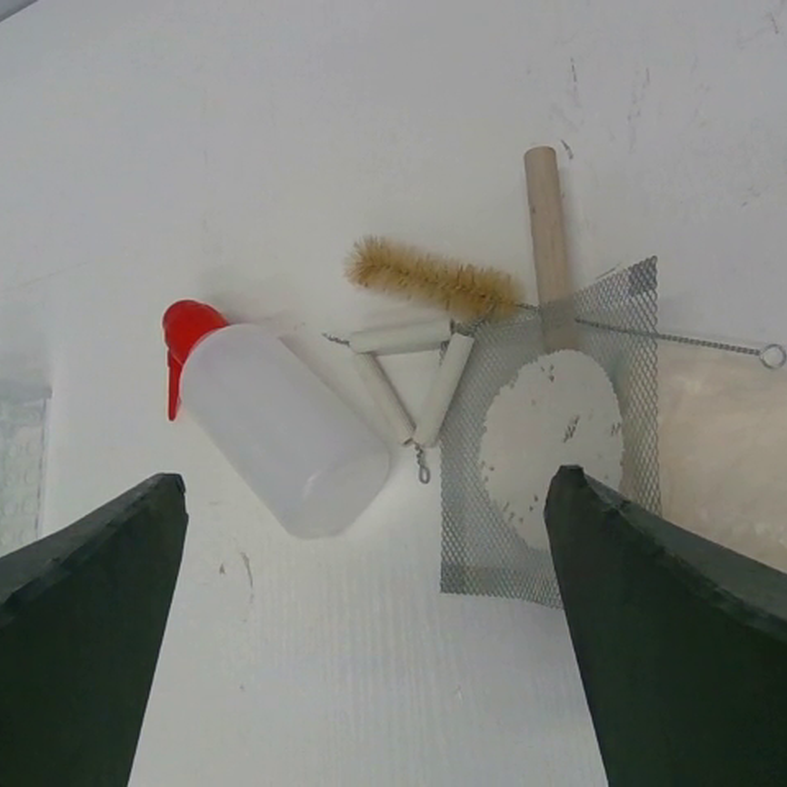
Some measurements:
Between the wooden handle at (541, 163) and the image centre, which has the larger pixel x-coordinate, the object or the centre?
The object.
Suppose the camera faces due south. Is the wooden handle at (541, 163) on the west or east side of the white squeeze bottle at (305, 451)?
West.
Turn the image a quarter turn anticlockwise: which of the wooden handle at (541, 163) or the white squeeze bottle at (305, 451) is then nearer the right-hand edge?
The white squeeze bottle.
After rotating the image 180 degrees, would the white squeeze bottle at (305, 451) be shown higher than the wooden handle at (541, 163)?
Yes.
